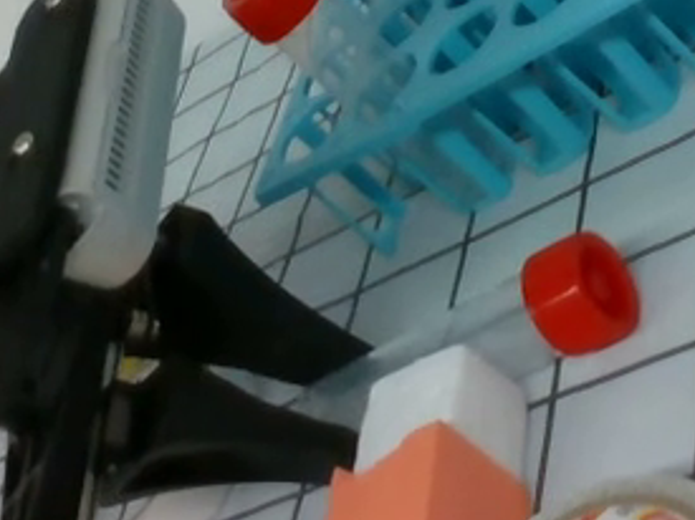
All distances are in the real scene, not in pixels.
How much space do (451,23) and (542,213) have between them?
6.3cm

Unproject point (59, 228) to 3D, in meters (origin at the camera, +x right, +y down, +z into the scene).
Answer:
(-0.061, -0.007, 0.330)

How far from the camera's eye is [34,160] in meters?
0.33

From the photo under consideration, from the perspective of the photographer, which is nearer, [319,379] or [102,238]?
[102,238]

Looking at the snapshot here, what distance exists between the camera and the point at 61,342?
0.36 metres

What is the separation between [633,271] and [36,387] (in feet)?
0.50

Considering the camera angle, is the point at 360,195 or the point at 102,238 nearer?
the point at 102,238

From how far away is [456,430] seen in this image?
366 millimetres

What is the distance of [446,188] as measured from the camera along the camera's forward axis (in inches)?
18.40

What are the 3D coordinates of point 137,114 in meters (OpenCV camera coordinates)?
(-0.046, -0.032, 0.340)

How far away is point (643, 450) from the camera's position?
352mm

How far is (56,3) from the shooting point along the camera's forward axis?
0.35 meters

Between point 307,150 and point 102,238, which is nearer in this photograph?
point 102,238

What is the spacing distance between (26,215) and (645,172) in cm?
17.5

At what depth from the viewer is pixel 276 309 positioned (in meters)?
0.43

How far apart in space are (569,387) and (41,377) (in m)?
0.13

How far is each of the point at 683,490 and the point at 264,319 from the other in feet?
0.48

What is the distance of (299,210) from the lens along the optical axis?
56.4cm

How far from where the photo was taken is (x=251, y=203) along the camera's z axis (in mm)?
604

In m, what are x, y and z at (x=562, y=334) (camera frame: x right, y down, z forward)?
(0.054, 0.019, 0.381)

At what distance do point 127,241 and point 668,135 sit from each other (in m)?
0.16
